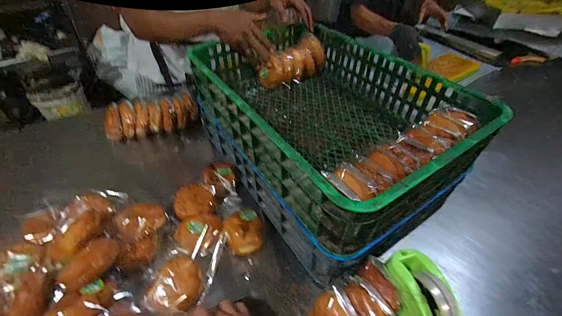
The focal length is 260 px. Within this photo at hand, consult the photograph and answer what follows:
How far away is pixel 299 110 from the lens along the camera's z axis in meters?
0.750

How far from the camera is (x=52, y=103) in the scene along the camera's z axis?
2.194 meters

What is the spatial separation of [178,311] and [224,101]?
403 mm

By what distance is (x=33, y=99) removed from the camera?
2.124m

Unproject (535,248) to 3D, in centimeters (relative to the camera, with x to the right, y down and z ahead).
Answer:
(63.1, 22.5, 65.6)

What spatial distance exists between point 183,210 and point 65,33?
2.444 meters

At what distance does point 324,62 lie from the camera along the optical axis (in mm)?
845

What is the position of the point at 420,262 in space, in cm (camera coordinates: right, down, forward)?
(24.0, 17.9, 45.4)

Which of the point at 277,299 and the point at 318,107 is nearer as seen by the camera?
the point at 277,299

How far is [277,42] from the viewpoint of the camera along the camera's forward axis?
84.5cm

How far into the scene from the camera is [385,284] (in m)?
0.447

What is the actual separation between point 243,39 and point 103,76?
2.254 m

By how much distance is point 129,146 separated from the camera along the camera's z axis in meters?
0.862

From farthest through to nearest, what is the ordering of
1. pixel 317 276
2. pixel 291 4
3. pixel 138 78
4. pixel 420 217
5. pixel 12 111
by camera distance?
pixel 12 111 → pixel 138 78 → pixel 291 4 → pixel 420 217 → pixel 317 276

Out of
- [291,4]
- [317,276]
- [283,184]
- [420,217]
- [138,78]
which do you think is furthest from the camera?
[138,78]

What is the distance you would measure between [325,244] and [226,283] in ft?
0.768

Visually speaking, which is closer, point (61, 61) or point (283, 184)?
point (283, 184)

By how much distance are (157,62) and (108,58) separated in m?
1.728

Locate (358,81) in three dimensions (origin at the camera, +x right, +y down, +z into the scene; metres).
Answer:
(0.232, -0.229, 0.785)

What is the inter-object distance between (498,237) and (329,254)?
0.436 m

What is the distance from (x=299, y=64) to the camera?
807 mm

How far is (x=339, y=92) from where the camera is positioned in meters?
0.799

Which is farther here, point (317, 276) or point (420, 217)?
point (420, 217)
